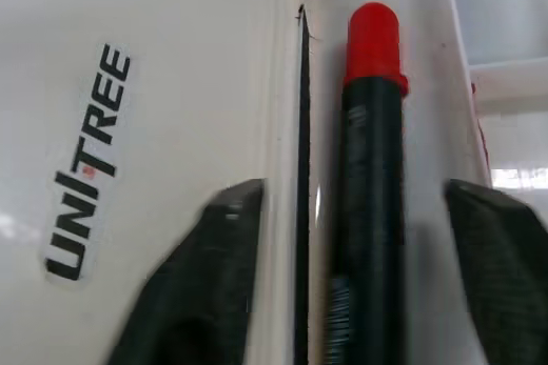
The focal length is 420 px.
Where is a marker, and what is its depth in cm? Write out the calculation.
Pixel: (370, 171)
Endpoints: (336, 207), (403, 208)
Apparent size = √((403 - 336)² + (208 - 207)²) = 67 px
True size ≈ 1.6 cm
Distance from the camera = focal length · true size / apparent size = 420 · 1.6 / 67 = 10.0 cm
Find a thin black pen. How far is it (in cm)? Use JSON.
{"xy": [301, 171], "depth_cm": 11.7}
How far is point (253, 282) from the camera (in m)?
0.10
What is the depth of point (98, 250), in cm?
7.5
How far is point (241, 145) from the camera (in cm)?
10.6
